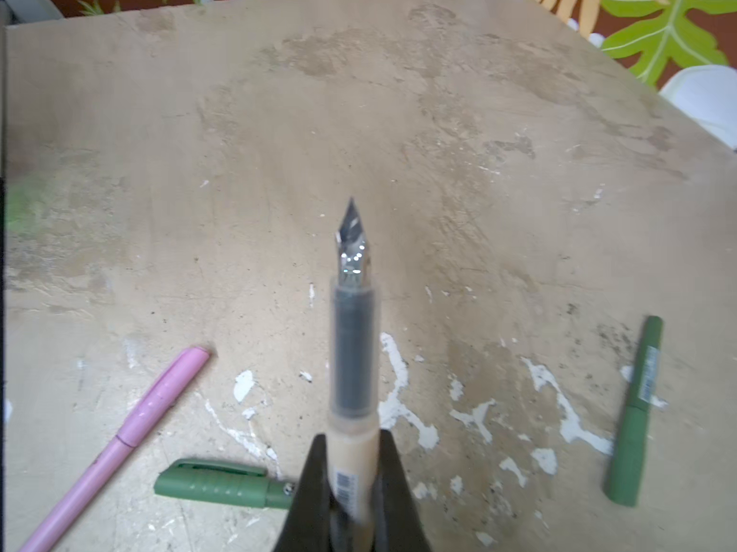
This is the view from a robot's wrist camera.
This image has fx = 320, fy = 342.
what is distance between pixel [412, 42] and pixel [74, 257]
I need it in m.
The distance is about 0.429 m.
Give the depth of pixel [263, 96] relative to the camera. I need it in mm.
Approximately 325 mm.
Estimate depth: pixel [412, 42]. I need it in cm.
41.6 cm from the camera.
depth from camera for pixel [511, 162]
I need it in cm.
Somewhere near 33.4 cm.
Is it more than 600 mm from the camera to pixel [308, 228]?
No.
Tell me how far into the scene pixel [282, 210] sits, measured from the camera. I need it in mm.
Depth: 262 mm.
